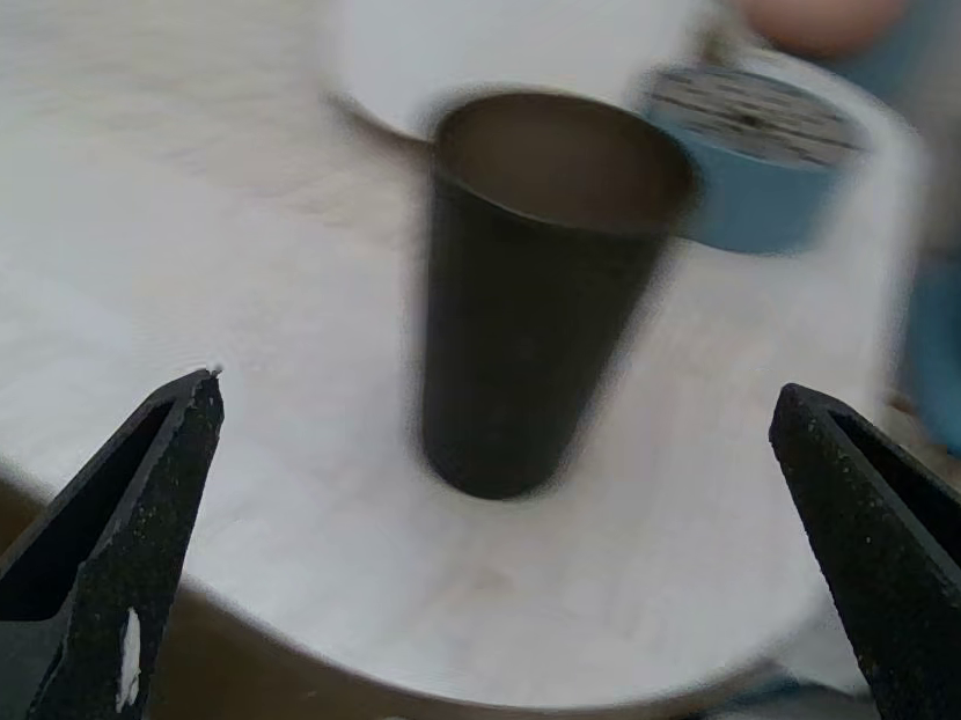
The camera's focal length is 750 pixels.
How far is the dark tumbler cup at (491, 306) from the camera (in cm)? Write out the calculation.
Real span: about 12.7 cm
Opposite edges: (422, 441), (598, 103)
Span in the image = sqrt((598 - 422)^2 + (441 - 103)^2) = 381 px
Distance = focal length * real span / span in the image = 750 * 12.7 / 381 = 25.0 cm
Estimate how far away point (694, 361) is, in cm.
35.4
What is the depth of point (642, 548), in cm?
27.1
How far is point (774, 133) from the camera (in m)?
0.403
